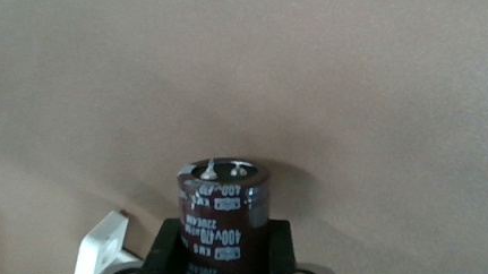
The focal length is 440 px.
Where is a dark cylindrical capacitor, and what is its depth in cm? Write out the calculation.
Pixel: (223, 221)
Opposite edges: (181, 240), (268, 238)
Size in pixels = sqrt((268 - 181)^2 + (240 - 238)^2) = 87 px
True size: about 2.9 cm
Distance from the camera = focal length * true size / size in pixels = 440 * 2.9 / 87 = 14.7 cm
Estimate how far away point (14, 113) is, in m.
0.191
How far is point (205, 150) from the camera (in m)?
0.176
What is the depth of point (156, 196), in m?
0.185
